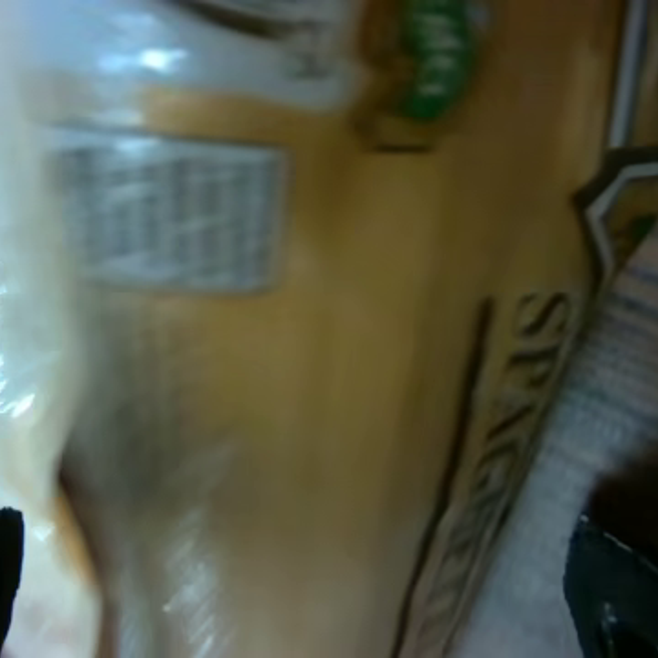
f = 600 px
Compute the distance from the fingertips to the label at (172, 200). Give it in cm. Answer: 6.5 cm
